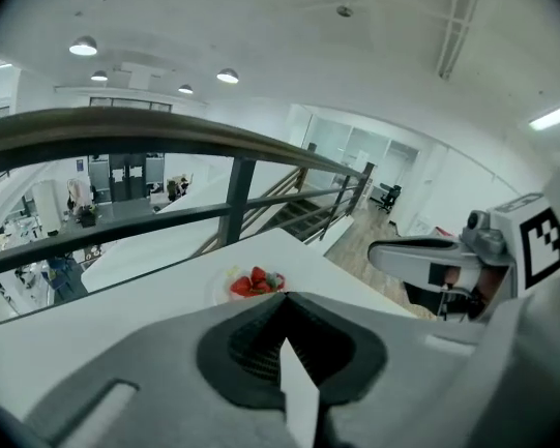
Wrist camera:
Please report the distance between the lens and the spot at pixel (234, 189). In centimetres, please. 46 cm
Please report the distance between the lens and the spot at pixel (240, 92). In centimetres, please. 401 cm
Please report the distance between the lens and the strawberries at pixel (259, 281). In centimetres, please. 27 cm
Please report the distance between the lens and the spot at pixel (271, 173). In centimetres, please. 298 cm
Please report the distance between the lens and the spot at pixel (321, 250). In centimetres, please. 174 cm
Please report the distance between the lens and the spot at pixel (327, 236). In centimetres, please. 203 cm
